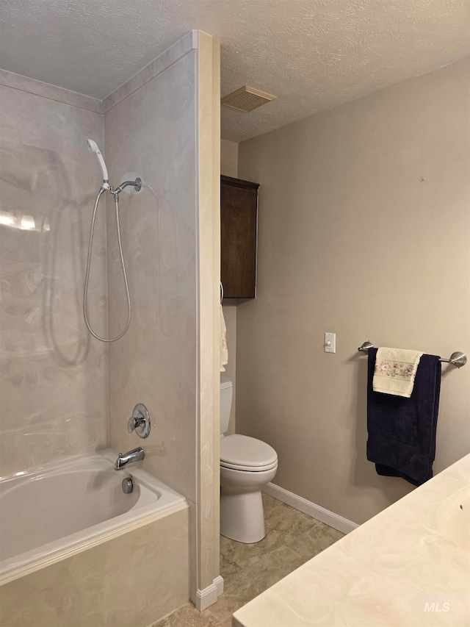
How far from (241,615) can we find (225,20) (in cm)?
193

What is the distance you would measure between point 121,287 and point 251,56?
1.30 meters

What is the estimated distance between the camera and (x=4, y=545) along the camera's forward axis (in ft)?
6.87

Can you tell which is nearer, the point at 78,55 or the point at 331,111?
the point at 78,55

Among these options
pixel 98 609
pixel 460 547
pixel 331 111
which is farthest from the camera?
pixel 331 111

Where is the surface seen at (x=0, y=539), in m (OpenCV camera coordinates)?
(-1.10, 1.06, 2.09)

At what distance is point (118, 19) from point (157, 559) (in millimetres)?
2189

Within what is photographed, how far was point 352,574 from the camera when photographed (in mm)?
928

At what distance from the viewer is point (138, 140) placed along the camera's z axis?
2232 millimetres

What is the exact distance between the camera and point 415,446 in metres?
2.13

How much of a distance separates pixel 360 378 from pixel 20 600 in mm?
1816

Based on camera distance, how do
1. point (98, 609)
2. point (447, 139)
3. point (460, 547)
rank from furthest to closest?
point (447, 139) > point (98, 609) > point (460, 547)

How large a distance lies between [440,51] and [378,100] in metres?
0.41

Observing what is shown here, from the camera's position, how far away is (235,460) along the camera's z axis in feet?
8.11

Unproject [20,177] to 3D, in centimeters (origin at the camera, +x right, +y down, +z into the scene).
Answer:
(-108, -69, 225)

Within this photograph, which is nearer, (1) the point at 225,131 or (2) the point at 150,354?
(2) the point at 150,354

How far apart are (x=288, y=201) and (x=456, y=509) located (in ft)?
6.73

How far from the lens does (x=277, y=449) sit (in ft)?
9.78

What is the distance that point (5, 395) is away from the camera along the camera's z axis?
2254mm

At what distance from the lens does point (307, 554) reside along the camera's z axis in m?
2.39

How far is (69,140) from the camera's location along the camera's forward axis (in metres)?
2.41

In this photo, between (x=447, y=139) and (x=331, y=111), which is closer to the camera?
(x=447, y=139)

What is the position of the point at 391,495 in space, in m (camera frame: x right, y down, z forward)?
(0.82, 0.95, 2.33)
